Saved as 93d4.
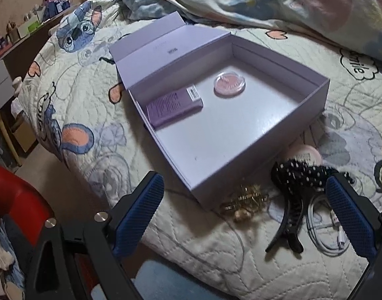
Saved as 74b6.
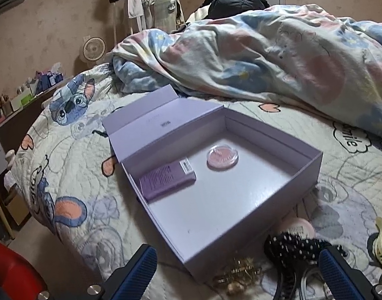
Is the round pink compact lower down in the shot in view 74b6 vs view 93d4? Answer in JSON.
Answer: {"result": "yes"}
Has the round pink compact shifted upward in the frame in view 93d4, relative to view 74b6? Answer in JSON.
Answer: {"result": "yes"}
